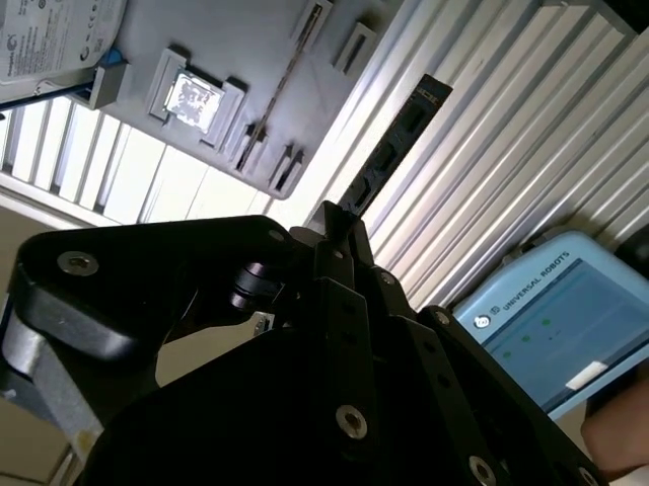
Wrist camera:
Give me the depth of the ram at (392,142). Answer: approx. 13.9cm
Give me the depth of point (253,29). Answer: approx. 29.2cm
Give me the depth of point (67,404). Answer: approx. 6.5cm
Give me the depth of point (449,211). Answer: approx. 38.0cm
